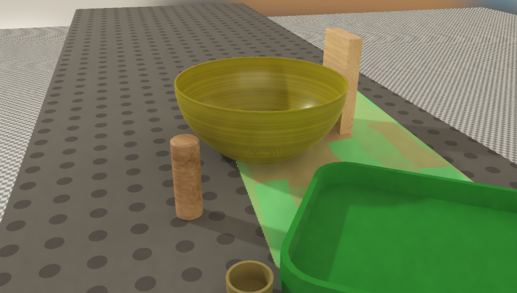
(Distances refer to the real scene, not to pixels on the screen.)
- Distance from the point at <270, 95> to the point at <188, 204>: 236mm
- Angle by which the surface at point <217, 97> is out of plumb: 32°
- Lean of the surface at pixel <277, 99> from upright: 35°
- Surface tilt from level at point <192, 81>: 81°
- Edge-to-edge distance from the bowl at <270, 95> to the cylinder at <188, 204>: 47mm
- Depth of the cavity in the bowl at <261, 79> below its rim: 71mm
